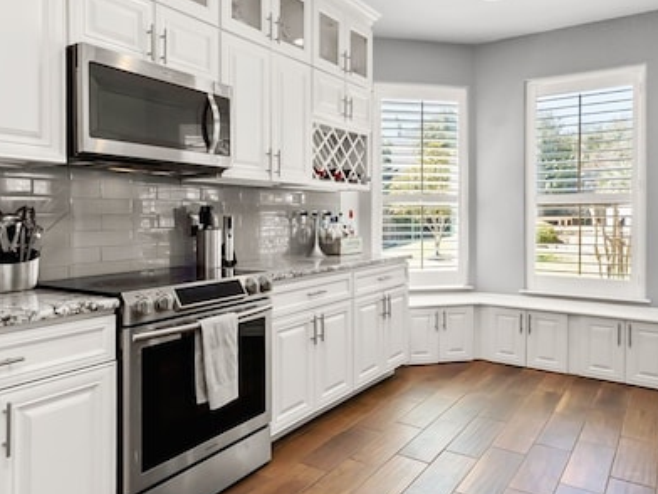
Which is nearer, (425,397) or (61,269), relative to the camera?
(61,269)

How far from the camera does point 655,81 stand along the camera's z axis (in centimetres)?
390

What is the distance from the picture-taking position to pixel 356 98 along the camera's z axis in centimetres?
379

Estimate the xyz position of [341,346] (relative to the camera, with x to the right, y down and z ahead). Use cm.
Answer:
(9, 62, 328)

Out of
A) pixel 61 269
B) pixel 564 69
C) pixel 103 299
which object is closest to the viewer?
pixel 103 299

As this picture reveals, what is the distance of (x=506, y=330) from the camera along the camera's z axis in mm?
4309

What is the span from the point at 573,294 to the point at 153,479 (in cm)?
358

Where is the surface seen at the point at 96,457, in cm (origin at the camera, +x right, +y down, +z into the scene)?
(-83, 76, 195)

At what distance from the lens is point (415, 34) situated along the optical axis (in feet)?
14.7

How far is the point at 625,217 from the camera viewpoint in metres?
4.08

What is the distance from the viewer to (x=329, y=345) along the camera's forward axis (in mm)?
3175

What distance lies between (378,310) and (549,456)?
1.41 m

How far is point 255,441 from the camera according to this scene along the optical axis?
261cm

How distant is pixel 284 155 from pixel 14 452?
201 centimetres

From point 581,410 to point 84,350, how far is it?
9.74 feet

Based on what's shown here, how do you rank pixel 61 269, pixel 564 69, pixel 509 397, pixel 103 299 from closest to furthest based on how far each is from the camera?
pixel 103 299 < pixel 61 269 < pixel 509 397 < pixel 564 69

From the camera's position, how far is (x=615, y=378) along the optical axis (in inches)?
152

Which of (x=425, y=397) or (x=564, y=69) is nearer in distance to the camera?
(x=425, y=397)

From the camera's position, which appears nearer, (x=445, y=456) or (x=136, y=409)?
(x=136, y=409)

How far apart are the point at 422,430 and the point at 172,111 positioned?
2.22 metres

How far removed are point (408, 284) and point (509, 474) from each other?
195 cm

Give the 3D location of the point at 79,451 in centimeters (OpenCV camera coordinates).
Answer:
(-87, 71, 190)

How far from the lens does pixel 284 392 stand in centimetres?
284
